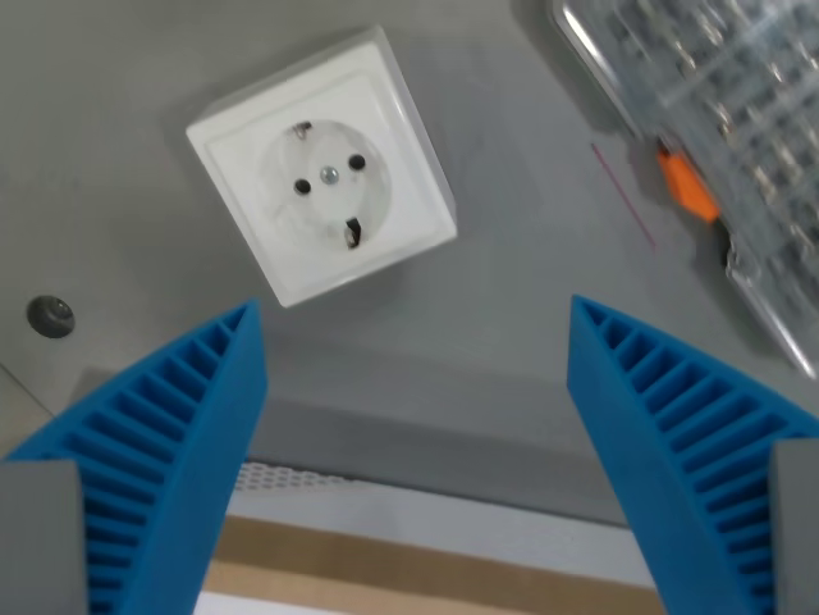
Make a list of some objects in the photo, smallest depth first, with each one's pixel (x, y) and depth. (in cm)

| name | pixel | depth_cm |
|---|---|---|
| white power socket | [328, 167] | 24.0 |
| clear plastic organizer box | [731, 85] | 24.7 |

